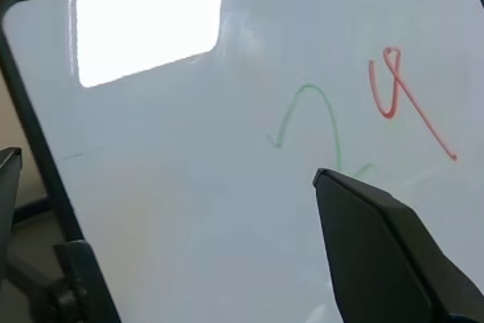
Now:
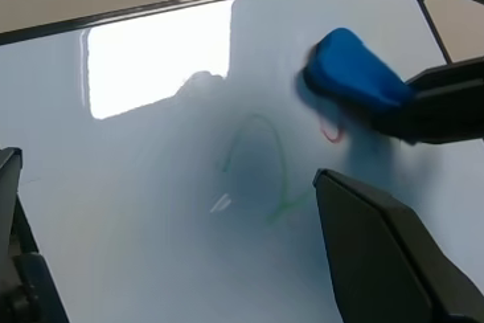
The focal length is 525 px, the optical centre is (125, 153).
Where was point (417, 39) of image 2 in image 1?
[464, 6]
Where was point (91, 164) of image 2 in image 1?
[138, 139]
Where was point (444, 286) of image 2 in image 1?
on the gripper
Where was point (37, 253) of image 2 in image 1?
[83, 241]
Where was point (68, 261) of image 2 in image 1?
[115, 249]
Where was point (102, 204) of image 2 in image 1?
[151, 184]
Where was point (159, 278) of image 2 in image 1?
[213, 267]
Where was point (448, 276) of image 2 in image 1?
on the gripper
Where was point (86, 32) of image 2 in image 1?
out of view
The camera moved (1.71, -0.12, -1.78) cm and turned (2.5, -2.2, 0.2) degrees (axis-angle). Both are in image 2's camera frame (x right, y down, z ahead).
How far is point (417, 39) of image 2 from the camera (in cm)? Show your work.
Match in image 1: (464, 6)
Lens distortion: small
Corrected for the turn = (464, 6) rotated by (-2.5, 2.2, -0.2) degrees = (489, 26)
Shift in x = 489 - 417 = 72 px
Pixels from centre = 489 - 125 = 364 px
Depth = (focal length * move right - pixels from centre * move ahead) / shift = (525 * 1.71 - 364 * (-1.78)) / 72 = (897.75 - (-647.92)) / 72 = 1545.67 / 72 = 21.5 cm
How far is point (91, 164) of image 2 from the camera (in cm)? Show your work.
Match in image 1: (138, 139)
Lens distortion: small
Corrected for the turn = (138, 139) rotated by (-2.5, 2.2, -0.2) degrees = (158, 162)
Shift in x = 158 - 91 = 67 px
Pixels from centre = 158 - 125 = 33 px
Depth = (focal length * move right - pixels from centre * move ahead) / shift = (525 * 1.71 - 33 * (-1.78)) / 67 = (897.75 - (-58.74)) / 67 = 956.49 / 67 = 14.3 cm
